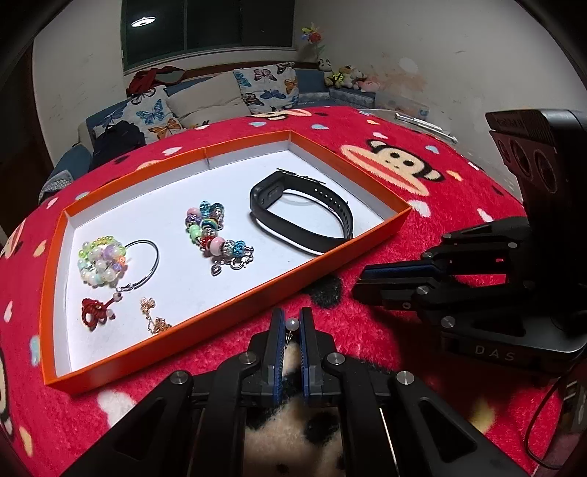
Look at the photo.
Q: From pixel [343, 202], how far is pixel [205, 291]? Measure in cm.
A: 12.8 cm
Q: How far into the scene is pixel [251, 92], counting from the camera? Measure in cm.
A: 141.6 cm
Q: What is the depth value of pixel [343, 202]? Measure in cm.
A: 18.2 cm
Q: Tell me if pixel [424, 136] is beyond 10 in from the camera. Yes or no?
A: Yes
